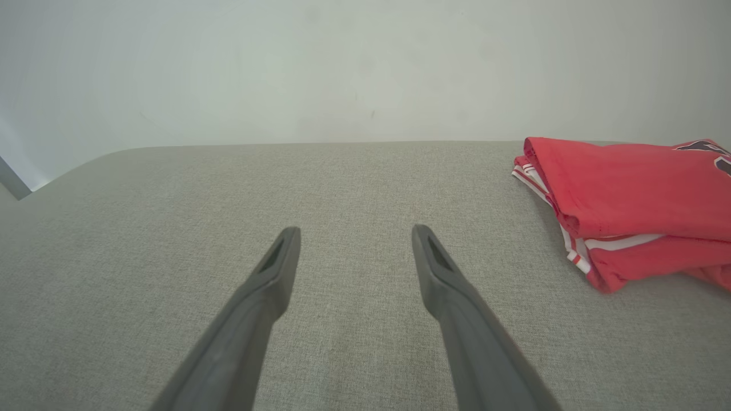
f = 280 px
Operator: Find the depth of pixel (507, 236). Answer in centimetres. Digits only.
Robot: 25.2
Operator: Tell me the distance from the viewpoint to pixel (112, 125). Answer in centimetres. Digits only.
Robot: 72.3
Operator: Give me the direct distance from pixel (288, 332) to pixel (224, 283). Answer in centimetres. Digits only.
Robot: 8.0
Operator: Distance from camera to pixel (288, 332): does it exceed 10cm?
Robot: Yes
